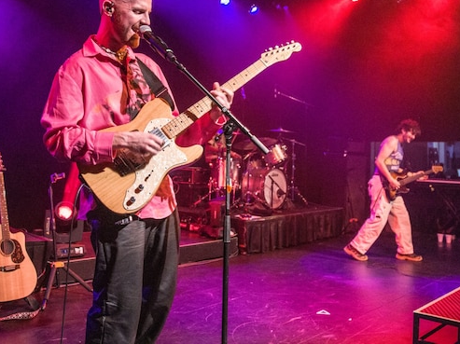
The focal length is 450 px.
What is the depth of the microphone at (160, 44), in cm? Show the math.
Edge pixels: (139, 25), (176, 64)
Physical size across the view: about 28.4 cm
Size in pixels = sqrt((176 - 139)^2 + (64 - 25)^2) = 54 px
Depth = focal length * physical size / size in pixels = 450 * 28.4 / 54 = 236.7 cm
